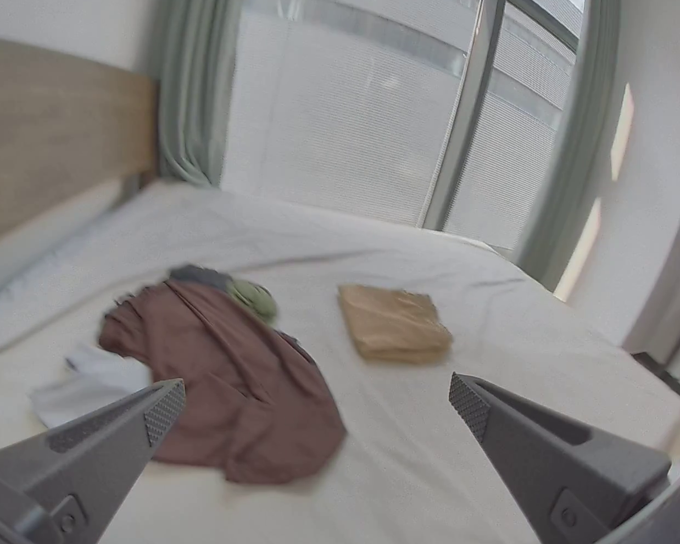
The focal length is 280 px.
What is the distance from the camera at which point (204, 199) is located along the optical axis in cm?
111.2

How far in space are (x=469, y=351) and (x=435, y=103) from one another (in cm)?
144.2

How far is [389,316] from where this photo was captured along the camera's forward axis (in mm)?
655

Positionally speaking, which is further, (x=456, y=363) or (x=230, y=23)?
(x=230, y=23)

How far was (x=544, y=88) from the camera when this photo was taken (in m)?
1.412

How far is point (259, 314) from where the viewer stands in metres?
0.569

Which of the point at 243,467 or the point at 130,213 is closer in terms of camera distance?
the point at 243,467

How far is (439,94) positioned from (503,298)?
1210 millimetres

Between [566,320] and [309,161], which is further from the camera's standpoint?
[309,161]

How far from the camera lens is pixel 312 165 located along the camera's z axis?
1472 millimetres

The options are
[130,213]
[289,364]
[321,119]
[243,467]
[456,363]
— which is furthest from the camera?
[321,119]

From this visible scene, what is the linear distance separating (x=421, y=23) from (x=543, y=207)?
1.425 m

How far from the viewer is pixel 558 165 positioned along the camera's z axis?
160.3 centimetres

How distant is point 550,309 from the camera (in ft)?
3.541

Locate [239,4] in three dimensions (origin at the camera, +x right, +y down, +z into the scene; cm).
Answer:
(-42.6, -118.4, 88.2)

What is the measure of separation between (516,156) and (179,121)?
6.390 ft

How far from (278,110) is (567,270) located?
7.528 ft

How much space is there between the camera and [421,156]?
160.9cm

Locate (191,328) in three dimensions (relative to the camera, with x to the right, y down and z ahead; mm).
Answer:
(-237, 97, 423)

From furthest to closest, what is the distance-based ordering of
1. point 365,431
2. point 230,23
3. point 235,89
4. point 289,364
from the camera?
point 235,89, point 230,23, point 289,364, point 365,431

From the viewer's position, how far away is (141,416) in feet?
0.202

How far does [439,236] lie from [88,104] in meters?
1.739

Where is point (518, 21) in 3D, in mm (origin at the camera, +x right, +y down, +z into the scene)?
(1166, -1496, 1202)
